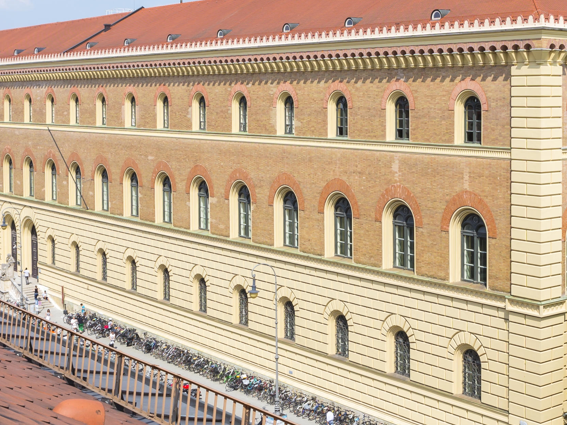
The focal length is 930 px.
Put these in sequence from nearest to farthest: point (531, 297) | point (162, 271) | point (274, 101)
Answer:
1. point (531, 297)
2. point (274, 101)
3. point (162, 271)

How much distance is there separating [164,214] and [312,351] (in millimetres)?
13141

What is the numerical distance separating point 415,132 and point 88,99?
26.3 m

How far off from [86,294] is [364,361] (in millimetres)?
24262

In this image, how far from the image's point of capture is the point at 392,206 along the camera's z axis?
34.8m

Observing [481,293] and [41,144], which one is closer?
[481,293]

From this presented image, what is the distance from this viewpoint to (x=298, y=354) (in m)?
40.3

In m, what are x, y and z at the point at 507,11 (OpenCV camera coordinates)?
(7.54, -6.79, 30.32)

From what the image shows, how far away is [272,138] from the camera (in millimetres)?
40065

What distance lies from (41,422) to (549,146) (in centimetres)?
2197

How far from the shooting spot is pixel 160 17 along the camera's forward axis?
56.4m

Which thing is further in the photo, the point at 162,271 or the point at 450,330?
the point at 162,271

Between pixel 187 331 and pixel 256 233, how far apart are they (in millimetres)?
8177

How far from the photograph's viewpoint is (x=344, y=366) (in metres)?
37.8

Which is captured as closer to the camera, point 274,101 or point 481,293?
point 481,293

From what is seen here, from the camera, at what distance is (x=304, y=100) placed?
38.2m

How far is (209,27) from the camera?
48399 millimetres

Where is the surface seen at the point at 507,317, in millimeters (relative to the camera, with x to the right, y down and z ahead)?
(7484, 3529, 30594)

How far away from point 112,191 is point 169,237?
6.30 m

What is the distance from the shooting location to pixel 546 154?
28.8 m

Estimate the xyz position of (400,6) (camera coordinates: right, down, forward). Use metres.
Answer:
(4.62, -8.17, 36.12)

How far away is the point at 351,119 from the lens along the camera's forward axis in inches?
1413

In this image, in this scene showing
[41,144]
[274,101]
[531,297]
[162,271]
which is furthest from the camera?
[41,144]
